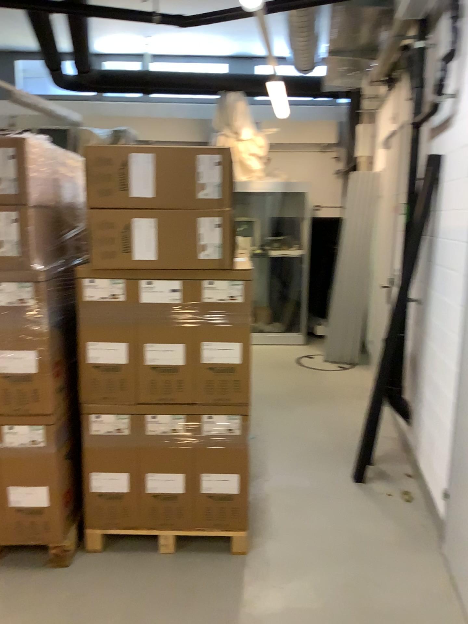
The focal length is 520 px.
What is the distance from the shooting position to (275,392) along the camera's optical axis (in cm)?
468

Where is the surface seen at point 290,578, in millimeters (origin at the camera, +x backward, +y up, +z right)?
(-2324, -1222, 256)

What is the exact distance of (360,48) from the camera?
4.23 m

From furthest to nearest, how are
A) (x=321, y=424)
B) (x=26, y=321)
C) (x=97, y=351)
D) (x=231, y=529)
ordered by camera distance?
(x=321, y=424) > (x=231, y=529) > (x=97, y=351) > (x=26, y=321)

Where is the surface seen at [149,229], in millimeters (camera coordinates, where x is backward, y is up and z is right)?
(-2213, 325, -360)

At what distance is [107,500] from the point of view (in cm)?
245

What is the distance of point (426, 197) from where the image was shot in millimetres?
3197

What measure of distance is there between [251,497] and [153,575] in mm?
782

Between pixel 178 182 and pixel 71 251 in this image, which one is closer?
pixel 178 182

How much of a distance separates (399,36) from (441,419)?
2329 millimetres

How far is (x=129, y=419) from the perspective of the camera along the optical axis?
237cm

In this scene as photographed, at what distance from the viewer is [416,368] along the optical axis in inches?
131

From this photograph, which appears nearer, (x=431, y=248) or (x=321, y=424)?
(x=431, y=248)

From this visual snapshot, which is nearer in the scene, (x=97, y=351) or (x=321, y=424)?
(x=97, y=351)

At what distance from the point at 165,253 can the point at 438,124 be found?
5.16 feet

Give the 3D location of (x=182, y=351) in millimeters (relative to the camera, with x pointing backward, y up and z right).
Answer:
(-2309, -204, -224)

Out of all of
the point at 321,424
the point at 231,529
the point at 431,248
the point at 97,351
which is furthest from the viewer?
the point at 321,424

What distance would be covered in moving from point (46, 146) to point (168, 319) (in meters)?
0.91

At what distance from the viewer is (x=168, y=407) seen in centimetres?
236

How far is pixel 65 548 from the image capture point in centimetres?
242

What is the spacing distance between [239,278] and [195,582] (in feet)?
4.46

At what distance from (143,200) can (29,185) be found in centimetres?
47

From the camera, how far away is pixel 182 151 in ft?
7.09
